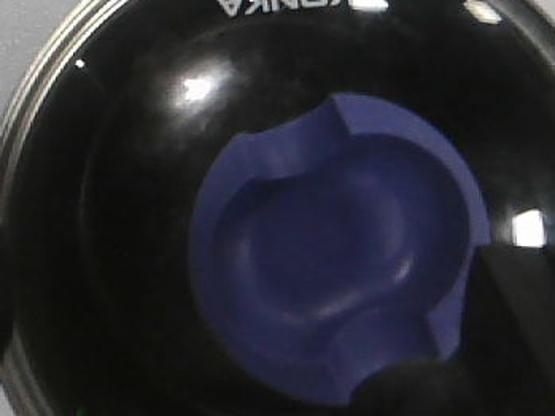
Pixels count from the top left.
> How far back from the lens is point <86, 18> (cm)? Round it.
About 21 cm
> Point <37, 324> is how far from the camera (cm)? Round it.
About 21 cm
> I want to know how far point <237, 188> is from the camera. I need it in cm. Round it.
About 16 cm
